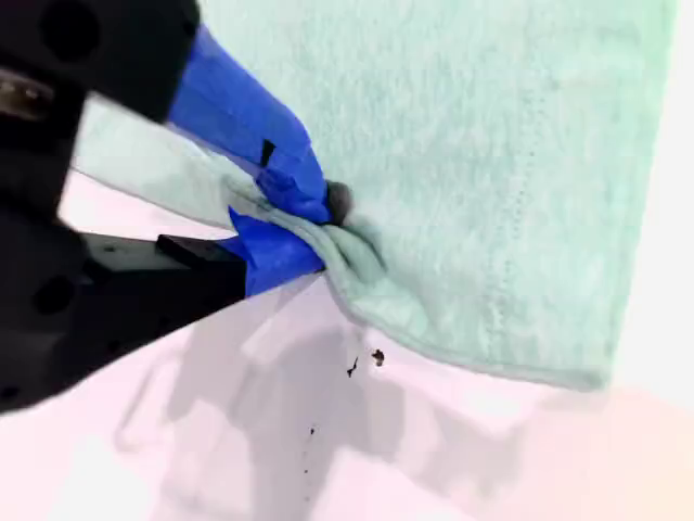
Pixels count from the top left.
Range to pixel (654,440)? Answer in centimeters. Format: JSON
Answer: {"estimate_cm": 10.8}
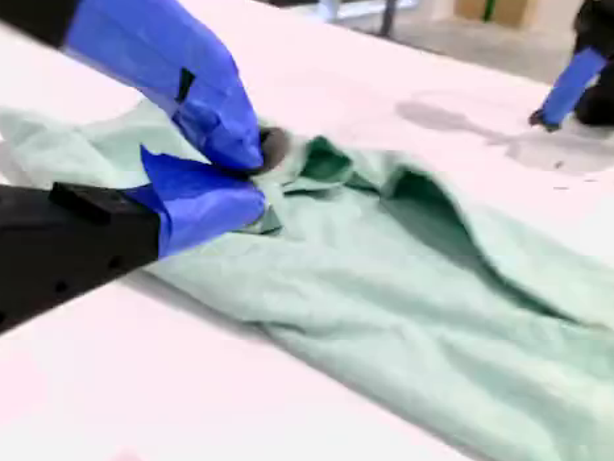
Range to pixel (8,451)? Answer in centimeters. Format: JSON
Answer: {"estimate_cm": 16.1}
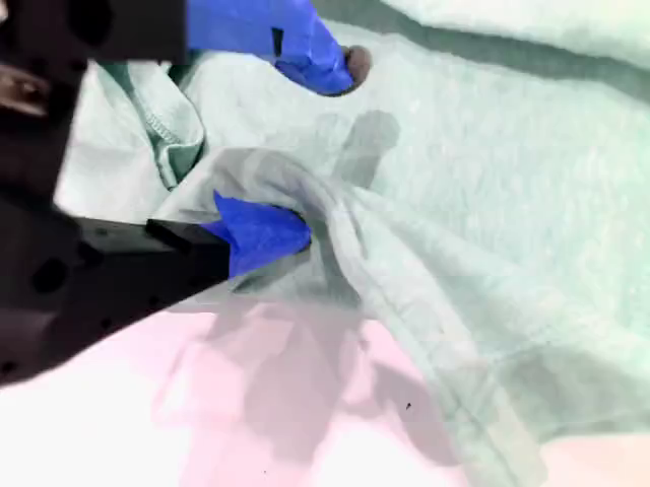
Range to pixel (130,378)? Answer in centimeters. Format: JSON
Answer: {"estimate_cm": 21.6}
